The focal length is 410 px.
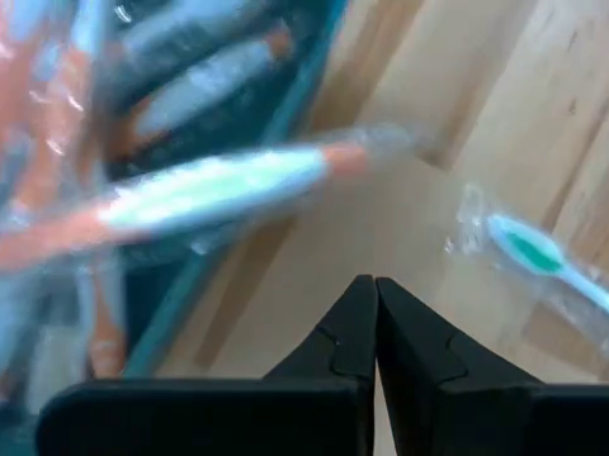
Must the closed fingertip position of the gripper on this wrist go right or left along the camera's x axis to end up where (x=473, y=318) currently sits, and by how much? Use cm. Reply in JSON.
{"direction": "right", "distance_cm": 4.5}

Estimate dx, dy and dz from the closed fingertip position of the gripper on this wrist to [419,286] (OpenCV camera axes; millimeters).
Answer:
(25, 2, 44)

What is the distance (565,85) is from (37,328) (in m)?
0.212

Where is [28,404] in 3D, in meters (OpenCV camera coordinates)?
(-0.085, 0.055, 0.132)

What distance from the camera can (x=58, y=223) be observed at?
11.5cm

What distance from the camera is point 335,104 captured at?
166mm

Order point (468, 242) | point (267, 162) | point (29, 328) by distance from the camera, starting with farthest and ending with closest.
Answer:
point (468, 242)
point (29, 328)
point (267, 162)

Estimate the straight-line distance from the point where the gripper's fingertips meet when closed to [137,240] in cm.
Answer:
6.3

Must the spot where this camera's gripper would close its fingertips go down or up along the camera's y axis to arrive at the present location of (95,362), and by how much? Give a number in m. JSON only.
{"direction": "down", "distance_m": 0.024}

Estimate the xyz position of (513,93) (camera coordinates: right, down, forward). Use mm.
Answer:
(86, -56, 162)

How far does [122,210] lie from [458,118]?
128mm

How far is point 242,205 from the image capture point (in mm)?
105

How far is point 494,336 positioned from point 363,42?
12.9 centimetres

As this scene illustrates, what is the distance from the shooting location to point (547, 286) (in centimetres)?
14.9

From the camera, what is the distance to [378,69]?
168 mm

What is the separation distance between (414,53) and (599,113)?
0.261 ft

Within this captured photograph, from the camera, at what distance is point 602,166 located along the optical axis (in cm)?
15.5

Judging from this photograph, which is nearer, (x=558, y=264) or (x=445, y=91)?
(x=558, y=264)

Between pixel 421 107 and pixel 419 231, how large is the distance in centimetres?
5.1

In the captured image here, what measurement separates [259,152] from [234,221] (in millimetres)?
19

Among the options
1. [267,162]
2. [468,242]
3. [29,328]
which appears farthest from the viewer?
[468,242]

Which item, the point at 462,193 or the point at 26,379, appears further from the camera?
the point at 462,193

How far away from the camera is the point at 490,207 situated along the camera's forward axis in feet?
0.510

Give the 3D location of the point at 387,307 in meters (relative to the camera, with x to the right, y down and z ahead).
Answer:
(0.017, 0.016, 0.084)

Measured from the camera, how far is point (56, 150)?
0.123 m

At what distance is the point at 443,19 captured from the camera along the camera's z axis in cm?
16.9
